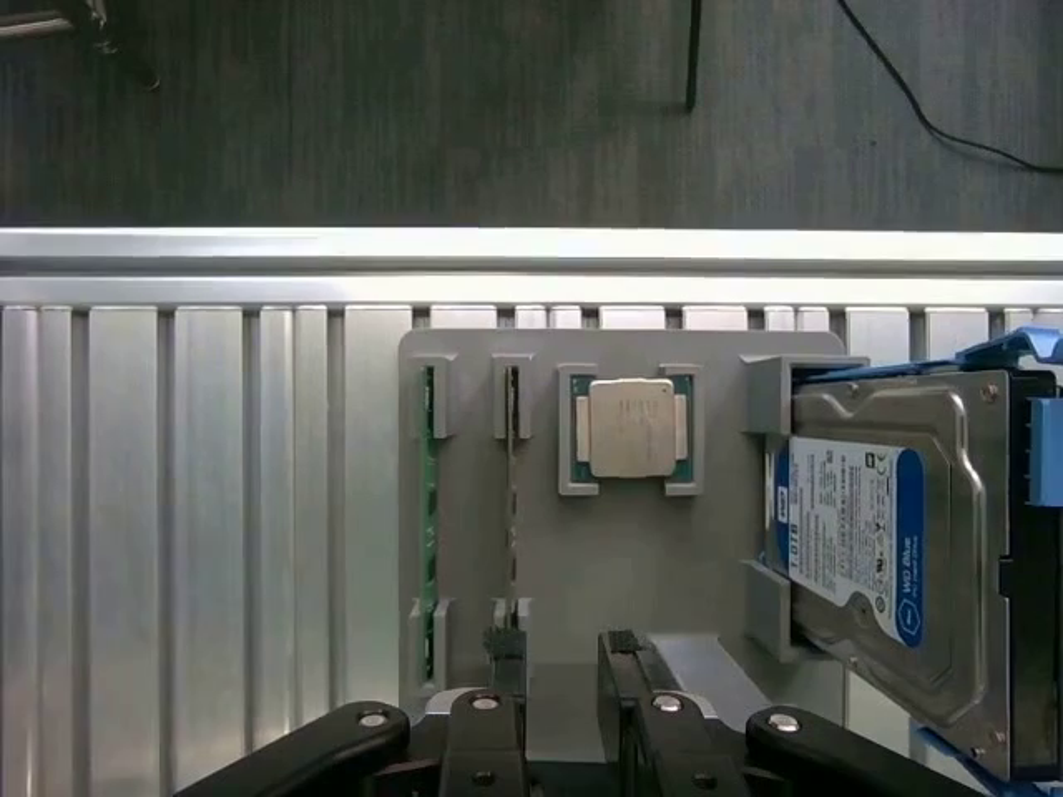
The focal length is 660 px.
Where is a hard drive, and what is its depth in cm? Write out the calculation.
Position in the image: (917, 555)
Endpoints: (912, 376), (912, 714)
Apparent size = 714 - 376 = 338 px
Physical size ~ 10.0 cm
Depth = focal length * physical size / apparent size = 660 * 10.0 / 338 = 19.5 cm
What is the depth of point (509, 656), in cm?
13.6
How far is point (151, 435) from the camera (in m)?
0.30
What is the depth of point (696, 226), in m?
1.16
